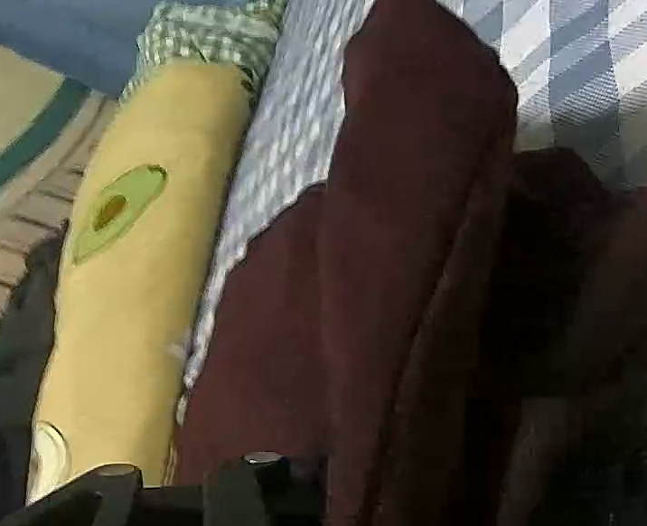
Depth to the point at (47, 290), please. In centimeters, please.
Looks like 100.5 cm.

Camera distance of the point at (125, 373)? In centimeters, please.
Around 66.4 cm.

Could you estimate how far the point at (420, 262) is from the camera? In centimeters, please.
The point at (420, 262) sits about 10.2 cm away.

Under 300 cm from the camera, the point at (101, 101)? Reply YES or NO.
YES.

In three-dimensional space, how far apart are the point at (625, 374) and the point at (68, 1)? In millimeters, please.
Roughly 1648 mm in a straight line.

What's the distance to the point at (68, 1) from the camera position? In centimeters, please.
It's 147.6 cm away.

